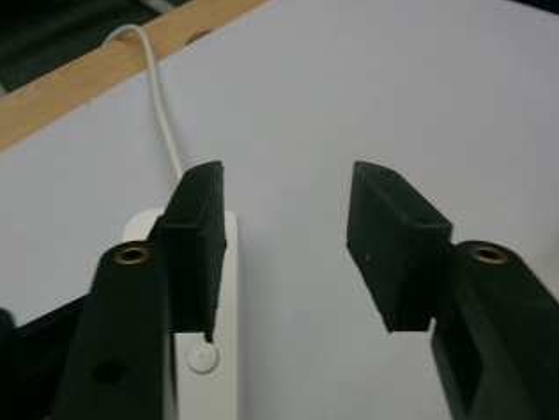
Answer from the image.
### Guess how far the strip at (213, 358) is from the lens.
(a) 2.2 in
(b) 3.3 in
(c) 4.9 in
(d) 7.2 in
(d)

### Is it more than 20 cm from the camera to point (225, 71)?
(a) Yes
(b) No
(a)

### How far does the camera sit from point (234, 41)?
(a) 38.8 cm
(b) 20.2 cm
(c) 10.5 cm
(a)

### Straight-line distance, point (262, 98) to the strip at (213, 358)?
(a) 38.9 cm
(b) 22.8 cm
(b)

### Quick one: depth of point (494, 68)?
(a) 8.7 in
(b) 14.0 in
(b)

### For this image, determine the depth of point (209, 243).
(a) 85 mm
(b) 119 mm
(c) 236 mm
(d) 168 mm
(a)

